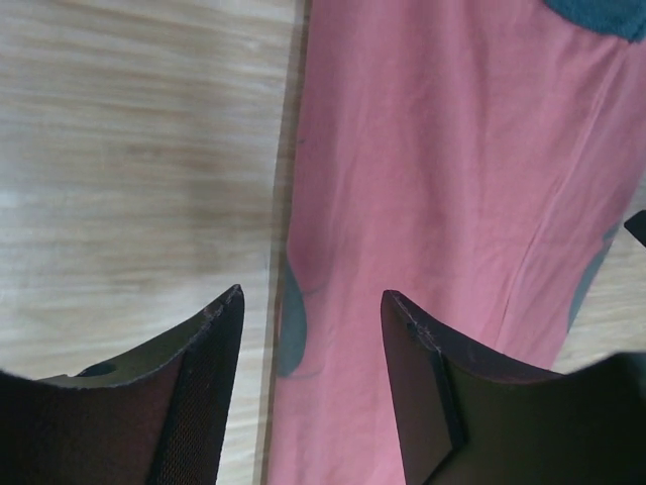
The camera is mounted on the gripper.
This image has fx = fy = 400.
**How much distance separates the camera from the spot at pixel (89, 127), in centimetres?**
12.6 cm.

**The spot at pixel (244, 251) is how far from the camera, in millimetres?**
Close to 162 mm.

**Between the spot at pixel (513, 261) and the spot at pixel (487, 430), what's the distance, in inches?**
~7.4 in

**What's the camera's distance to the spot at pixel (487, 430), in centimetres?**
Approximately 5.9 cm.

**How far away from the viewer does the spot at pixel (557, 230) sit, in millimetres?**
The depth is 229 mm.

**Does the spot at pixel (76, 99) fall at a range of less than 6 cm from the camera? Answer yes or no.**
No.

